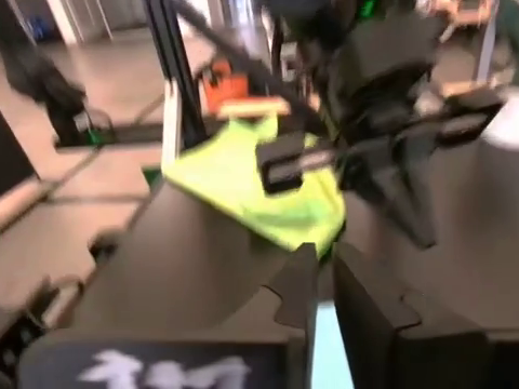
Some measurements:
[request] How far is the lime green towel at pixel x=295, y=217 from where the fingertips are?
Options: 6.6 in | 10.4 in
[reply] 10.4 in
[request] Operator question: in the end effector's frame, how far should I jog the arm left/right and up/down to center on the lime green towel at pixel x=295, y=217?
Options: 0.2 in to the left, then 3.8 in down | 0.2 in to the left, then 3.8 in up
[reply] 0.2 in to the left, then 3.8 in down
